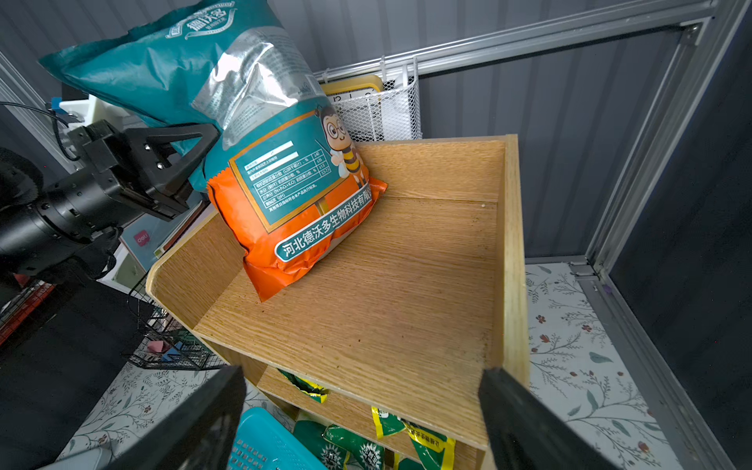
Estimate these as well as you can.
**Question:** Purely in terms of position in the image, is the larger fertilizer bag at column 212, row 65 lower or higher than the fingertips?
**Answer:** higher

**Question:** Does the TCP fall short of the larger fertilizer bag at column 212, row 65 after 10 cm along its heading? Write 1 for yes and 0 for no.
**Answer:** 1

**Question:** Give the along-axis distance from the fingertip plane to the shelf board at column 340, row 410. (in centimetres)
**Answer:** 14.8

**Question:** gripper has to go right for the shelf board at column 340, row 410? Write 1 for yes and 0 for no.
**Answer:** 0

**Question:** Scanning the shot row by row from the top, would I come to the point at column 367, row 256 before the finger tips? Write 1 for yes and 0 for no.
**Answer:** 1

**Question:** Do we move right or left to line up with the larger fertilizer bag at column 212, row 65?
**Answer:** left

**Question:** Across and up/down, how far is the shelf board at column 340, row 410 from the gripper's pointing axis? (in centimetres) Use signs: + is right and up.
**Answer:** (-3.4, -26.2)

